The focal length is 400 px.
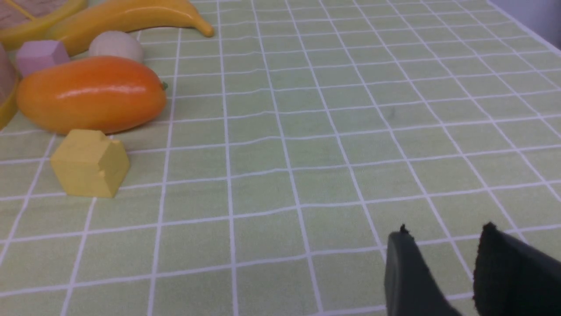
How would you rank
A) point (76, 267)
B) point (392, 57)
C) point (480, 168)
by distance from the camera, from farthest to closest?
point (392, 57) > point (480, 168) > point (76, 267)

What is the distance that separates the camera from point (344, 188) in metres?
0.29

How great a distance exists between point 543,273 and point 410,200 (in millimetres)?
201

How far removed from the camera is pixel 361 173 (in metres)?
0.31

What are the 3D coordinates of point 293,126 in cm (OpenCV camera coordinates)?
(0.4, -3.5, 34.9)

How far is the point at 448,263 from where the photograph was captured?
247 millimetres

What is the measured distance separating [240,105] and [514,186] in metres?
0.24

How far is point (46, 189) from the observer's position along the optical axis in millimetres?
291

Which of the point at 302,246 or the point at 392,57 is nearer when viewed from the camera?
the point at 302,246

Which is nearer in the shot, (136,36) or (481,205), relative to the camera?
(481,205)

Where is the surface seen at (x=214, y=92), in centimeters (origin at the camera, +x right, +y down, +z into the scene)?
(-7.2, -7.1, 38.7)

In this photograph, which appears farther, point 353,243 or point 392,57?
point 392,57

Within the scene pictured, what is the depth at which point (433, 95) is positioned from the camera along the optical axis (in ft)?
1.27

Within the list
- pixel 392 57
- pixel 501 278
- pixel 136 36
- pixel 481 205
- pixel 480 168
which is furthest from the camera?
pixel 136 36

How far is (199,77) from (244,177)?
0.513ft

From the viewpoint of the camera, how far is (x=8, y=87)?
1.160 ft

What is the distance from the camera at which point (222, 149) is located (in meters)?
0.33

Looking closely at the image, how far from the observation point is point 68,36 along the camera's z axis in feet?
1.40

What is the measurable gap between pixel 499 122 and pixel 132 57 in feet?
1.16

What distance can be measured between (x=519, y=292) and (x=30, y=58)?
1.389ft

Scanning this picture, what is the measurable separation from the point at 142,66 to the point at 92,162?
0.343 ft

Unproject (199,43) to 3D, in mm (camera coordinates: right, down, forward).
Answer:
(-104, -141, 461)

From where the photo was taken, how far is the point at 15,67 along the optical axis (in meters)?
0.38
